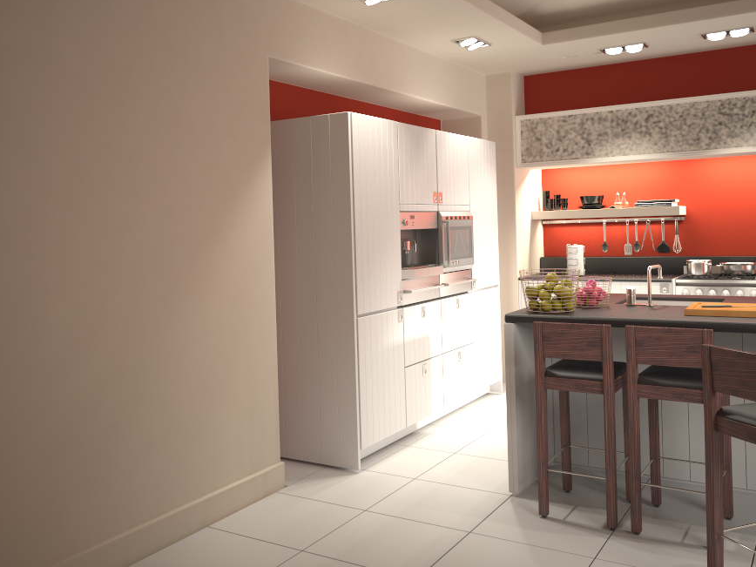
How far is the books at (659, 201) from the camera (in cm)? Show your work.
Edge pixels: (635, 203), (678, 201)
True size ≈ 40.9 cm
Size in the image = √((678 - 635)² + (203 - 201)²) = 43 px
Focal length ≈ 770 px
Depth = focal length × true size / size in the image = 770 × 40.9 / 43 = 732.4 cm
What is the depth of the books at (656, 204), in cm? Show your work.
Edge pixels: (634, 203), (678, 203)
True size ≈ 41.2 cm
Size in the image = 678 - 634 = 44 px
Depth = focal length × true size / size in the image = 770 × 41.2 / 44 = 721.0 cm
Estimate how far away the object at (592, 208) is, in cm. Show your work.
Edge pixels: (578, 208), (604, 208)
True size ≈ 25.4 cm
Size in the image = 604 - 578 = 26 px
Depth = focal length × true size / size in the image = 770 × 25.4 / 26 = 752.2 cm
